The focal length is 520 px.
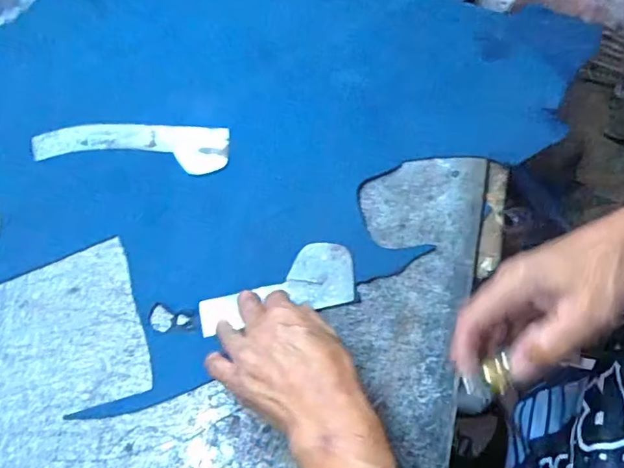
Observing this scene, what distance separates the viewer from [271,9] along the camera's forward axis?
63.2 cm

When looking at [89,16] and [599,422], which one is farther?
[89,16]

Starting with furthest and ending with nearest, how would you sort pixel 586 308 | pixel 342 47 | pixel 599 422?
1. pixel 342 47
2. pixel 599 422
3. pixel 586 308

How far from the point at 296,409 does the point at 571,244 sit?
0.209m

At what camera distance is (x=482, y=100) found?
53.9cm

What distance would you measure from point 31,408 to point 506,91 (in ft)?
1.762

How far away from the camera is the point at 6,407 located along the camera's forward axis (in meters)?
0.439

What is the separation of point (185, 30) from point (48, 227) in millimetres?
283

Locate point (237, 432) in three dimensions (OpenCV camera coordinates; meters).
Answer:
(-0.061, 0.161, 0.420)

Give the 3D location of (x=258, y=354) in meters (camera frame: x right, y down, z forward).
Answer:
(-0.037, 0.084, 0.362)

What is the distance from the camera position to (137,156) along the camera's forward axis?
54.6 centimetres

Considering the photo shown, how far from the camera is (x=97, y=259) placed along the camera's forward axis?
0.494 metres

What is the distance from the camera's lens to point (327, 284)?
0.467m

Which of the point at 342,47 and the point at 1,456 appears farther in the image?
the point at 342,47

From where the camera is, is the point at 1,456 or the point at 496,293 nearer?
the point at 496,293

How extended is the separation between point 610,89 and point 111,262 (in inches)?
65.71

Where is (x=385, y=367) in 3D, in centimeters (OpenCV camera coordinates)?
(6.2, 11.2, 43.5)

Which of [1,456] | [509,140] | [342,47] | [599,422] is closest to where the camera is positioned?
[599,422]

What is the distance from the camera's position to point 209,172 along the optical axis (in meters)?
0.529

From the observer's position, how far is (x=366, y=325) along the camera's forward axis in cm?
45.3

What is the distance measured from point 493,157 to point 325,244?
187mm

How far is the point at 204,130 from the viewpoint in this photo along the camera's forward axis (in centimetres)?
55.5

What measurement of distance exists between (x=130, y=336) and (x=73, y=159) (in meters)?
0.214
